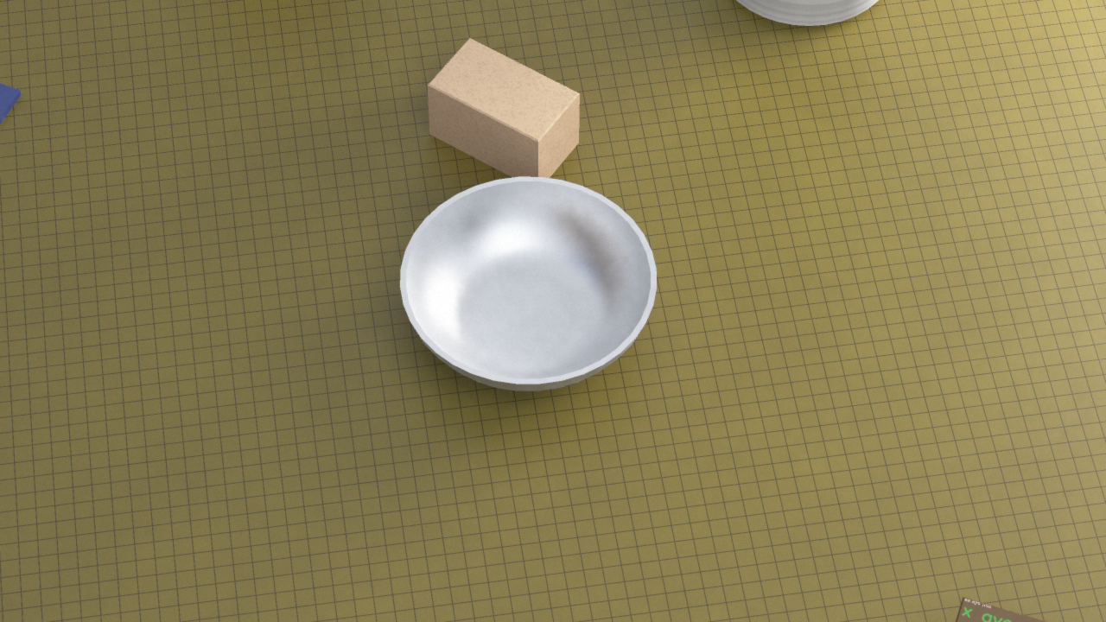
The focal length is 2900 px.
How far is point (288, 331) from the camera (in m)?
1.451
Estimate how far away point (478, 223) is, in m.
1.467
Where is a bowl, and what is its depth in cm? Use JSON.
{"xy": [528, 282], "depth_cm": 146.4}
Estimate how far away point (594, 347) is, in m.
1.438
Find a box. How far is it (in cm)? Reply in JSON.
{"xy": [503, 112], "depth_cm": 148.0}
